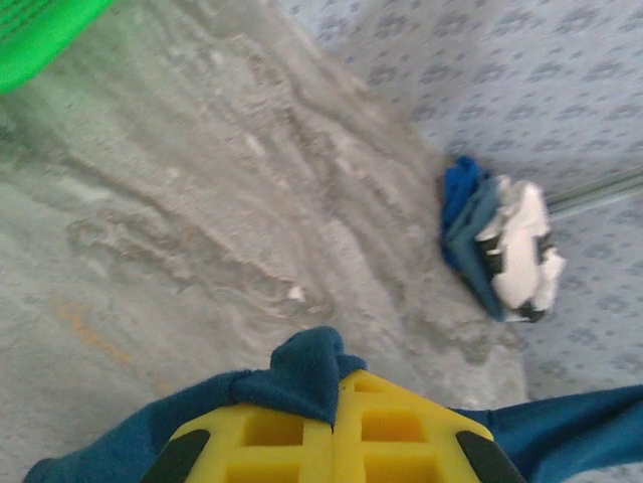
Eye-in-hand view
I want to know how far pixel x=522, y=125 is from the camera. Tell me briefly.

It's 73.2 cm away.

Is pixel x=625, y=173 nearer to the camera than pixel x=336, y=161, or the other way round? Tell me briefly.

Pixel x=336, y=161 is closer.

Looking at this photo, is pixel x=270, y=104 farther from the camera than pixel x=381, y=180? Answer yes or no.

No

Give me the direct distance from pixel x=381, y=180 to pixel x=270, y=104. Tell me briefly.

About 21.5 cm, straight-line.

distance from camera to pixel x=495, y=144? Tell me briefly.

Pixel x=495, y=144 sits about 78.0 cm away.

